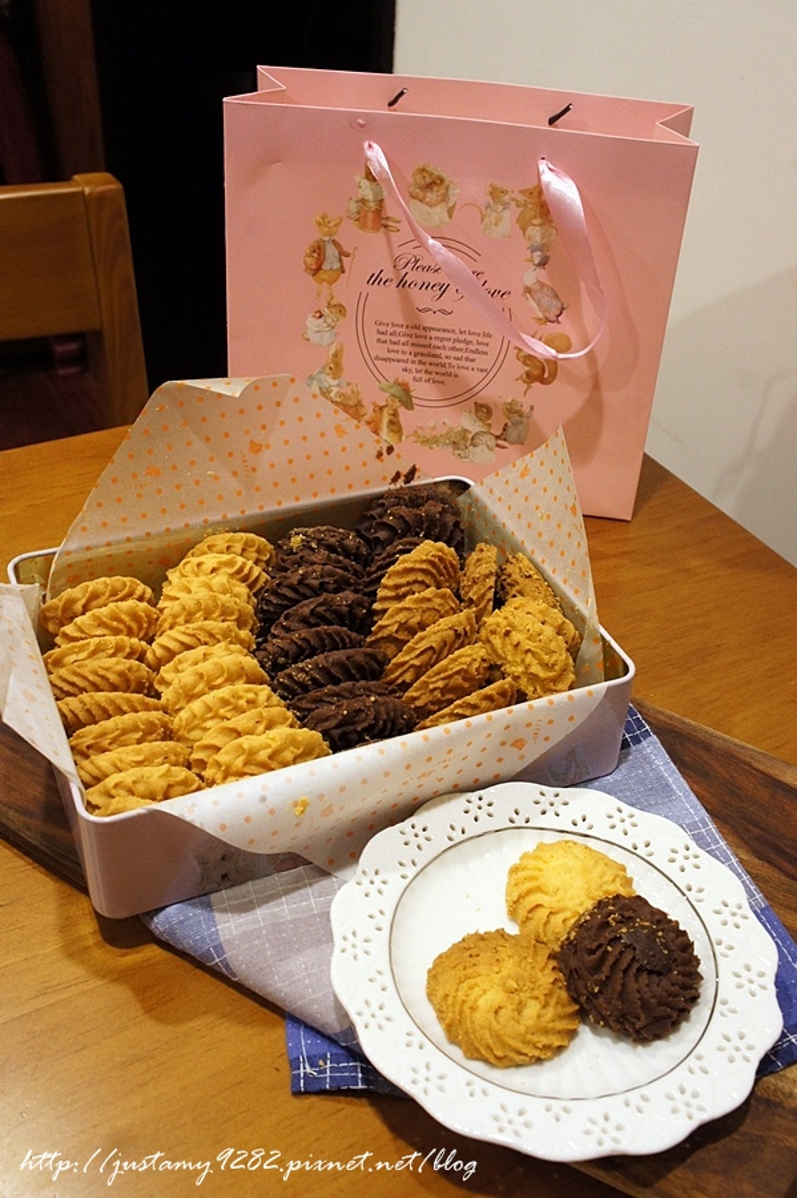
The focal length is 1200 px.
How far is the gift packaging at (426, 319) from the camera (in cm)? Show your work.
Opposite edges: (225, 290), (674, 290)
Real size ~ 30.1 cm
Size in the image = 674 - 225 = 449 px
Depth = focal length * real size / size in the image = 1200 * 30.1 / 449 = 80.4 cm
